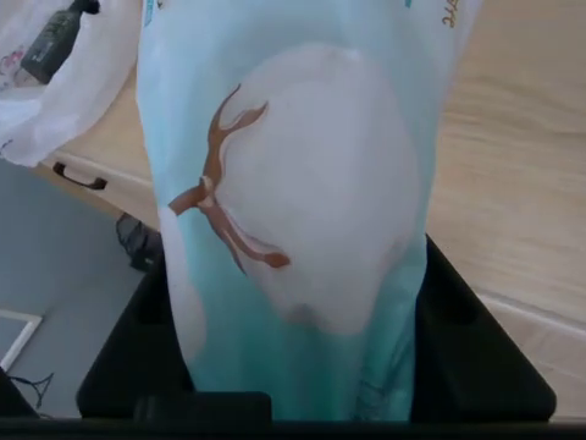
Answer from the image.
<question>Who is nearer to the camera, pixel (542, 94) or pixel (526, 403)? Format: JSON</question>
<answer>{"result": "pixel (526, 403)"}</answer>
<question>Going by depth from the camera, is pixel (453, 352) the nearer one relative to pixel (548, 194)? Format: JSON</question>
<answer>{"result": true}</answer>
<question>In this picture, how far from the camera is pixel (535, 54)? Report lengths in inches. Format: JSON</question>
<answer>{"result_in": 11.0}</answer>
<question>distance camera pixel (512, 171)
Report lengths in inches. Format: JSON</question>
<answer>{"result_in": 10.0}</answer>
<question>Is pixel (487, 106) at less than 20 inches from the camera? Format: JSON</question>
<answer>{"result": true}</answer>
